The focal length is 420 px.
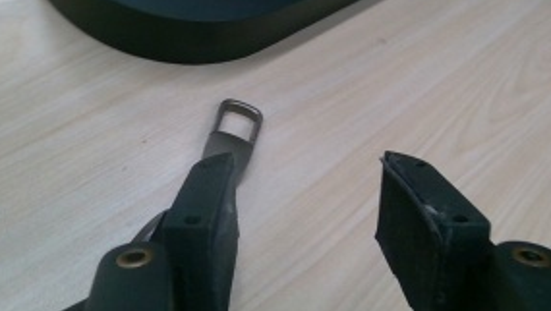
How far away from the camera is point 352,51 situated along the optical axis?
0.25m

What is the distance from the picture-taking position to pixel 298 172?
0.646ft

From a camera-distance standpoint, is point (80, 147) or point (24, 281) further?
point (80, 147)

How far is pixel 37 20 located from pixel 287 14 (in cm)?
11.9

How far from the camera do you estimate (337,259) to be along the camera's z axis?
7.11 inches

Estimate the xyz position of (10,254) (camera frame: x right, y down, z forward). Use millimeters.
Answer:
(-94, 35, 145)

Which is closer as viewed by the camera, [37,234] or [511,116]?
[37,234]

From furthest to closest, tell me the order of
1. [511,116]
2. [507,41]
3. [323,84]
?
[507,41] → [511,116] → [323,84]

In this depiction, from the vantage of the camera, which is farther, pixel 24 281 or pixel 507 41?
pixel 507 41

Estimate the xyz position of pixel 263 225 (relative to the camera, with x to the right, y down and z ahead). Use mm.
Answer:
(-5, 30, 179)

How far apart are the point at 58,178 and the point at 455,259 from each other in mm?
147

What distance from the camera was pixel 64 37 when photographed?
194mm

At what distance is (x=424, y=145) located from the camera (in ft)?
0.75

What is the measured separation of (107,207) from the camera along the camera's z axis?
16.3cm

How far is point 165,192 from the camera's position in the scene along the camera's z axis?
173mm

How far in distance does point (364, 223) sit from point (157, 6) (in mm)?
153

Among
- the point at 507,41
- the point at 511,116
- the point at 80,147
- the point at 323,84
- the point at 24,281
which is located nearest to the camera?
the point at 24,281

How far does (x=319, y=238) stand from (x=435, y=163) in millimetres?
85

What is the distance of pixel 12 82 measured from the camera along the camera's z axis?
0.18 m

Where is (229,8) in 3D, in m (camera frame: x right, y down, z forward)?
(-0.026, -0.082, 0.235)

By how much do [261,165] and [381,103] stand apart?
8.5cm

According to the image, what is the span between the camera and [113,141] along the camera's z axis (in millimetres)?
177

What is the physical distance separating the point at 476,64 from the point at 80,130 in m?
0.24
